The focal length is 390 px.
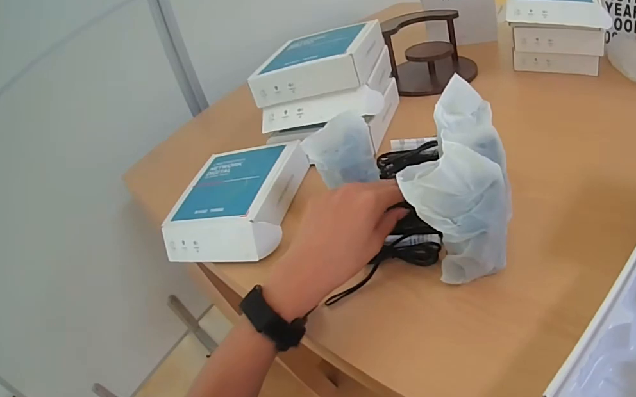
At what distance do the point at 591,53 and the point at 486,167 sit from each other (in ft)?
1.62

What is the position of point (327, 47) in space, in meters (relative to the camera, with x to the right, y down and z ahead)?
(0.003, -0.228, 0.569)

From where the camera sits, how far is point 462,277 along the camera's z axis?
348mm

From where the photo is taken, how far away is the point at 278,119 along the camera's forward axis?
598mm

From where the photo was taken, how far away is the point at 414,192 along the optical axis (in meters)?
0.30

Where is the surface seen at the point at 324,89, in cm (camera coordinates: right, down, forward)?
(0.3, -15.4, 55.1)

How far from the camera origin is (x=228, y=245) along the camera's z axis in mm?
495

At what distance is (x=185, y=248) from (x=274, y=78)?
0.27 metres

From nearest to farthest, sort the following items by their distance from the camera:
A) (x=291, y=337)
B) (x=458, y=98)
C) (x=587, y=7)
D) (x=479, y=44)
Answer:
1. (x=291, y=337)
2. (x=458, y=98)
3. (x=587, y=7)
4. (x=479, y=44)

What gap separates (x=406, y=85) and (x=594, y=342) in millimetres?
655

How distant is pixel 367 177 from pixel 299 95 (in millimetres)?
212

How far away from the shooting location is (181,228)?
1.756 ft

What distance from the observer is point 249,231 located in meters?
0.48

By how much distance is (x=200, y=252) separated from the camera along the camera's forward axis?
0.52 metres

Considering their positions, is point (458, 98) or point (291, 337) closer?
point (291, 337)

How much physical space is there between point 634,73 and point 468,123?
46.2cm

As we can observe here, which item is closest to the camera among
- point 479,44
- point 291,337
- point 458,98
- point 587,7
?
point 291,337

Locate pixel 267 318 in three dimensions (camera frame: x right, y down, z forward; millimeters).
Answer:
(-45, 95, 309)

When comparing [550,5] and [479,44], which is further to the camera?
[479,44]

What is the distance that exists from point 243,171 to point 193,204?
0.09 meters

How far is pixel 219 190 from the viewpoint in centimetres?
56.2

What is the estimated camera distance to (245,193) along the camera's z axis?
1.713 feet
